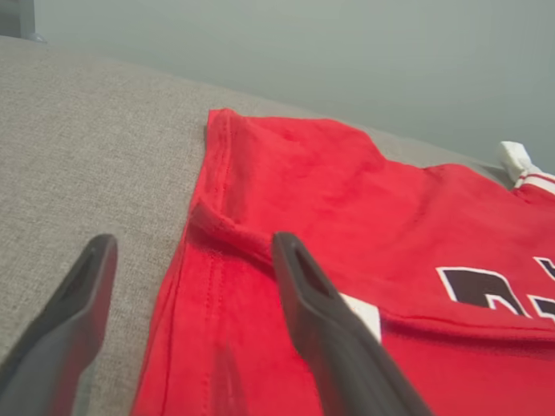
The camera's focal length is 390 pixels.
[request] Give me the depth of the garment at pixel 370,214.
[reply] around 247 mm
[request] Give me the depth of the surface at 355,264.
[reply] around 206 mm
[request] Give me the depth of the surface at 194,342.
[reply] around 136 mm
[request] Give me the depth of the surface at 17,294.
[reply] around 139 mm
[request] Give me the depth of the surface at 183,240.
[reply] around 177 mm
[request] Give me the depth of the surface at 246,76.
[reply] around 650 mm
